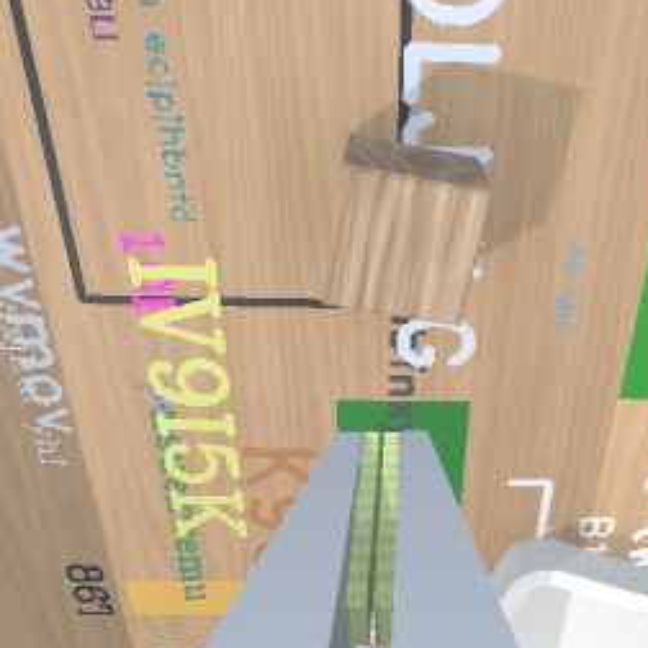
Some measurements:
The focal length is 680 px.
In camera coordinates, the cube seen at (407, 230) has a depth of 16.8 cm.
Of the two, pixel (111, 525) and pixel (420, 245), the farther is pixel (111, 525).
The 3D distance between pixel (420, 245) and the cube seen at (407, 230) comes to 0.5 cm.
